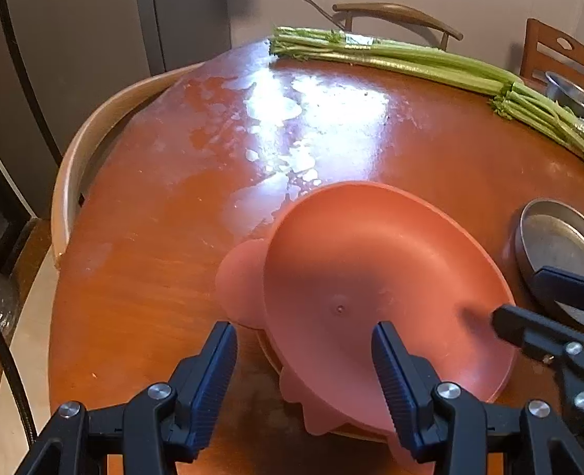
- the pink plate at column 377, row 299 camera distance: 177 millimeters
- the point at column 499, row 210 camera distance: 253 millimeters
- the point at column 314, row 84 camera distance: 382 millimeters
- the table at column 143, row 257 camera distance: 215 millimeters
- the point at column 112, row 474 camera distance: 127 millimeters
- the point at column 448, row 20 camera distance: 960 millimeters
